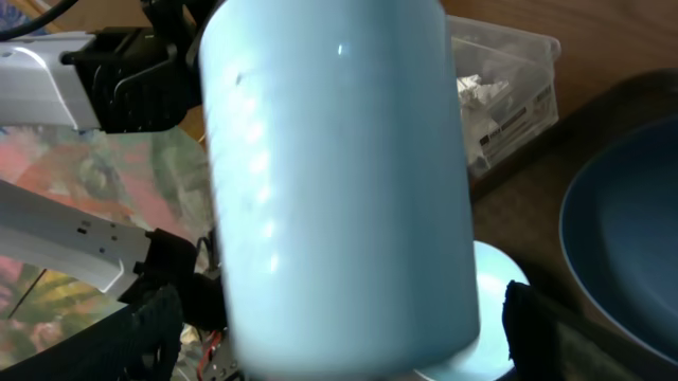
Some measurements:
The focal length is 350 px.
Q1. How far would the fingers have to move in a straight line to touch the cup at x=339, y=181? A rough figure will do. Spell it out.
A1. Five centimetres.

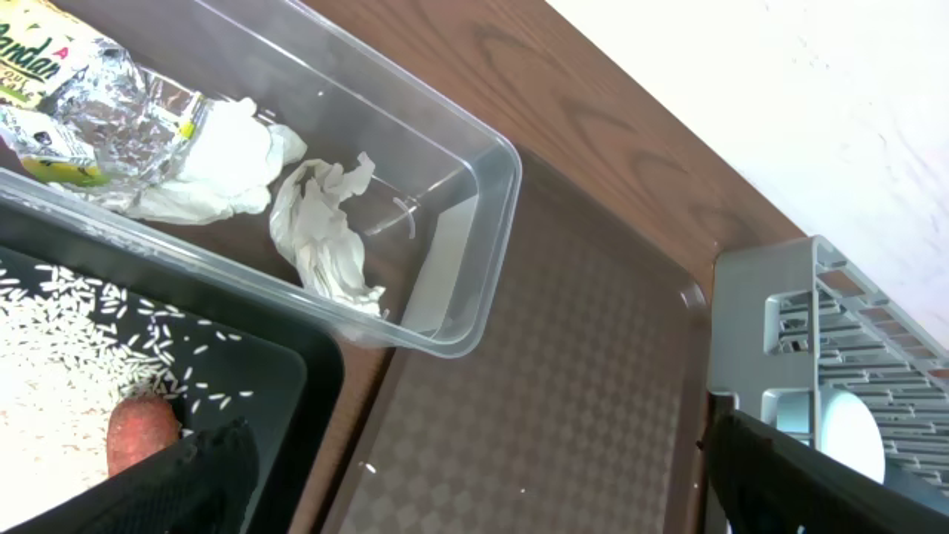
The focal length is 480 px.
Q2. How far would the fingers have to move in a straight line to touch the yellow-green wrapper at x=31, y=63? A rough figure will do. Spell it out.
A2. Twenty-nine centimetres.

